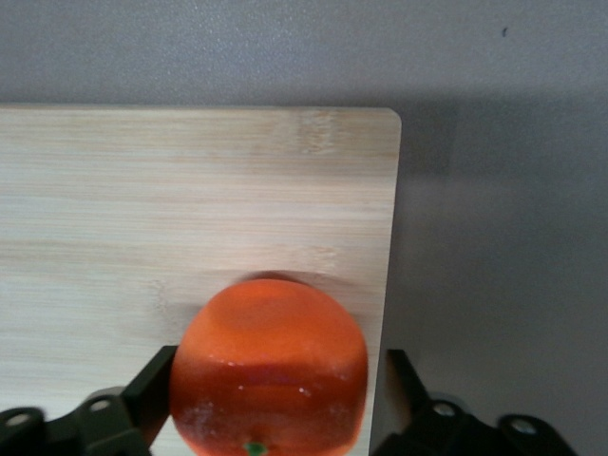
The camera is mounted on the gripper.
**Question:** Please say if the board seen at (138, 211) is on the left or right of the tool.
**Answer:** Left.

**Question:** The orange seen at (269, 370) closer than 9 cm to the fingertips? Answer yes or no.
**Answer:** Yes.

